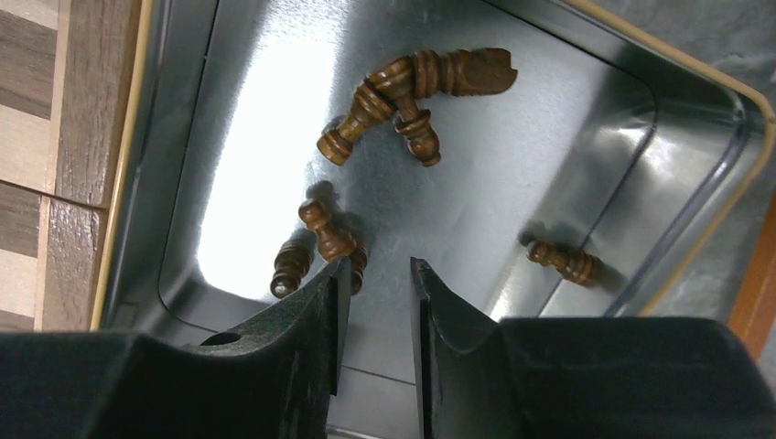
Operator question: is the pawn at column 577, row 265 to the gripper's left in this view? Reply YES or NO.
NO
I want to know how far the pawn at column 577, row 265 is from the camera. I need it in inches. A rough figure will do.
7
